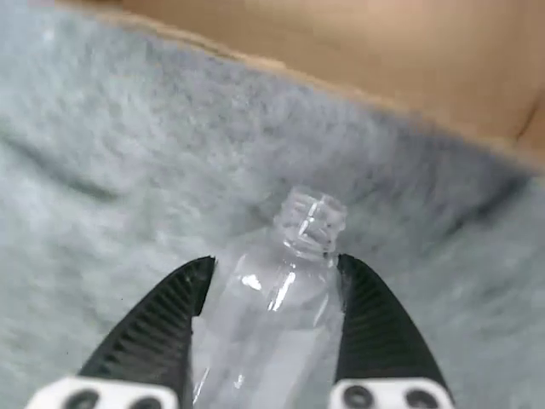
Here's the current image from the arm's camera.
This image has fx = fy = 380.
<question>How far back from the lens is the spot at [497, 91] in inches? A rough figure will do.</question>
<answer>About 5 in.</answer>
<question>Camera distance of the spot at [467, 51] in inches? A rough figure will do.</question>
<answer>About 5 in.</answer>
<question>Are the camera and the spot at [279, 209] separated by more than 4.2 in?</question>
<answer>Yep.</answer>
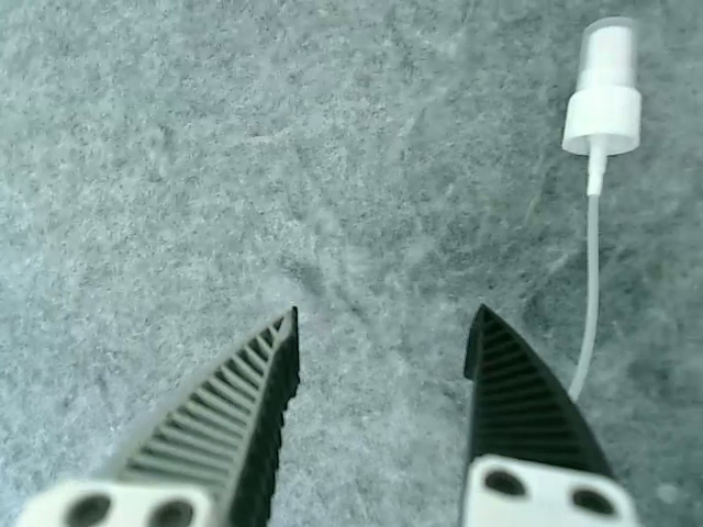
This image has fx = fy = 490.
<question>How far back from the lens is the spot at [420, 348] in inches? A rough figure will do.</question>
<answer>About 7 in.</answer>
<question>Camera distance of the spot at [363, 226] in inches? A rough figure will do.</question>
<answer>About 7 in.</answer>
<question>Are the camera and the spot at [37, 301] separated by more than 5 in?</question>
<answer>Yep.</answer>
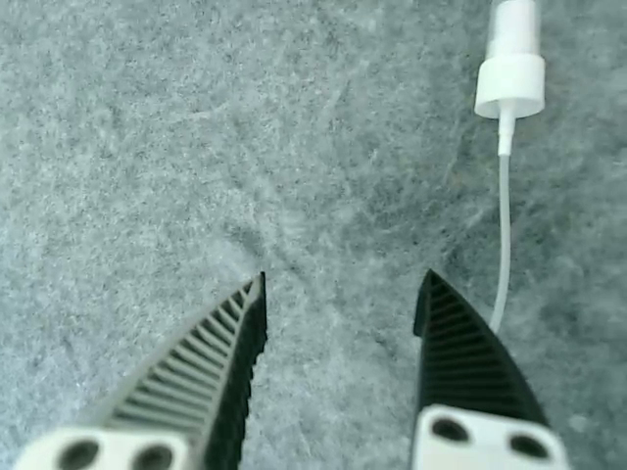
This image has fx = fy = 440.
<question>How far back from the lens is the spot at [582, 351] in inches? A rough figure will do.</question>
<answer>About 6 in.</answer>
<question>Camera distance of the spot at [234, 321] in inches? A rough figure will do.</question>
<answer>About 4 in.</answer>
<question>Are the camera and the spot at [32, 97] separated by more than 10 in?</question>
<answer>Nope.</answer>
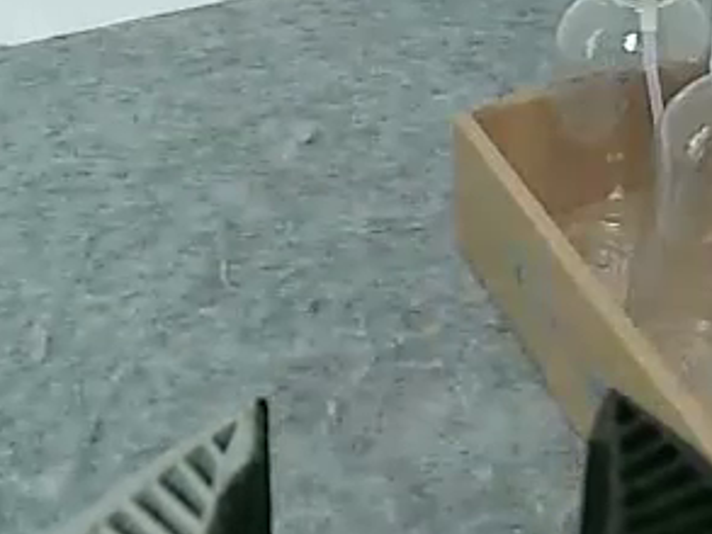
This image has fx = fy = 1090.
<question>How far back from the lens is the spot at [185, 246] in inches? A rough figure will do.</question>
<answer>About 13 in.</answer>
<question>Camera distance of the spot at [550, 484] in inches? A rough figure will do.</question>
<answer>About 10 in.</answer>
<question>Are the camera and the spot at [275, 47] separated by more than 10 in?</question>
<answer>Yep.</answer>
